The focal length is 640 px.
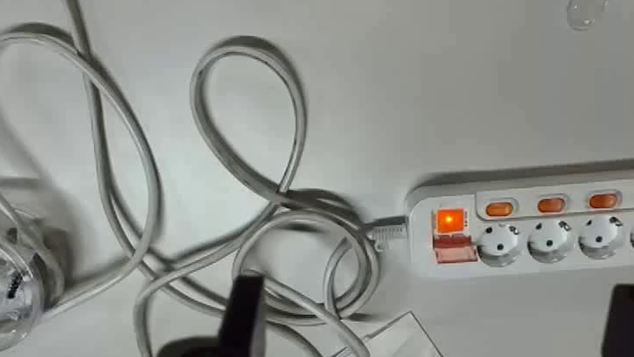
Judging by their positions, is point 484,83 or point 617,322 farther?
point 484,83

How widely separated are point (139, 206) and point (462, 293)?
0.998ft

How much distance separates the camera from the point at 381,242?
0.56 metres

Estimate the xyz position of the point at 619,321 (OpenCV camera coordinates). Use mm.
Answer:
(74, 35, 153)

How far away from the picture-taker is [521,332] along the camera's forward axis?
23.40 inches

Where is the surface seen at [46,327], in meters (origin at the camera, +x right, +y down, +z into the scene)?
(-0.258, 0.143, 0.600)

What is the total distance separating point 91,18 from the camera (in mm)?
525

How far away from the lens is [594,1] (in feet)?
1.69

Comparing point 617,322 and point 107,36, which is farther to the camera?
point 107,36

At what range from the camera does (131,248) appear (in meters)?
0.57

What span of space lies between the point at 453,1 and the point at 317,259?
0.25 metres

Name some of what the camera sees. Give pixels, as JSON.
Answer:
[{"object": "cable", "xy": [390, 230]}]

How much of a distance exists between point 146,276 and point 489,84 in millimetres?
341

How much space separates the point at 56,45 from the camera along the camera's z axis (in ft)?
1.71

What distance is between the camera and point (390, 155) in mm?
553

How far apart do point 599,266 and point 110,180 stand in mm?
430

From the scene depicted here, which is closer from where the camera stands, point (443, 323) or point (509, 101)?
point (509, 101)

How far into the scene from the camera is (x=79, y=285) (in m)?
0.59
